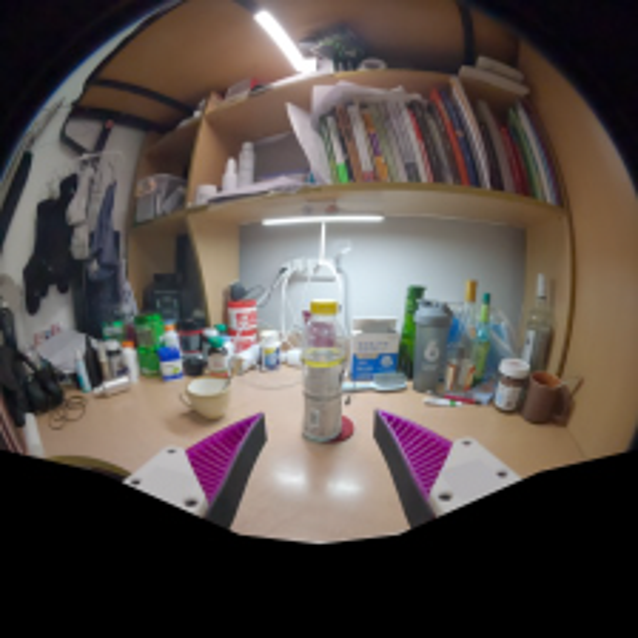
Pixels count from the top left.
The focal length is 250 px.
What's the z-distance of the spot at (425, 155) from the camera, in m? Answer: 0.426 m.
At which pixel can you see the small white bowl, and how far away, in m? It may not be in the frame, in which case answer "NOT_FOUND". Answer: (209, 397), 0.399 m
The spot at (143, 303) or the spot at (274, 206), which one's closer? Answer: The spot at (274, 206).
